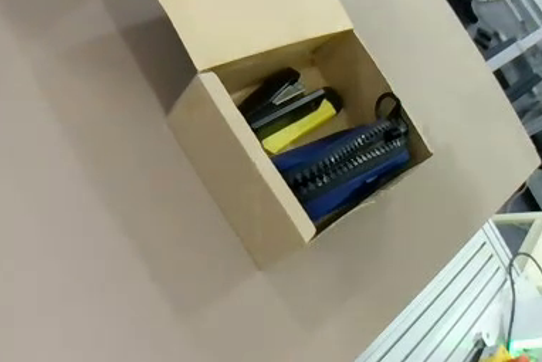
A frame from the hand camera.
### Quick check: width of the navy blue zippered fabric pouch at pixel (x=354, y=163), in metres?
Around 0.075 metres, I'd say.

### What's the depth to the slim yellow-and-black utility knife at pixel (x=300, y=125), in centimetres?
Close to 58.4 centimetres.

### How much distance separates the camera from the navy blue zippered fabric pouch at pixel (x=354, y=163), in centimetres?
It's 49.6 centimetres away.

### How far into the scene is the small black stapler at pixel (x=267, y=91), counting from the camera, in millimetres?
That's 561 millimetres.

